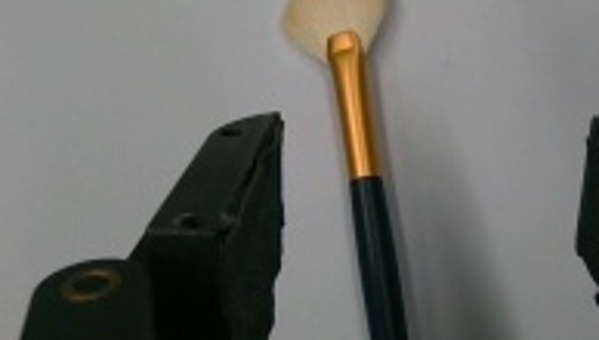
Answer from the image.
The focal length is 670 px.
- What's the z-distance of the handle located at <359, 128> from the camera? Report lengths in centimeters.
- 14.8 cm
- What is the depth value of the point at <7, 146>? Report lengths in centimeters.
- 17.2 cm
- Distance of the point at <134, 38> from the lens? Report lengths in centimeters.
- 17.3 cm
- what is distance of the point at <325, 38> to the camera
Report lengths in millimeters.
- 157 mm
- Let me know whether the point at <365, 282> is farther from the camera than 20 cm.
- No
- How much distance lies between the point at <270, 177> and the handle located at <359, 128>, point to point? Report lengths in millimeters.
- 58 mm
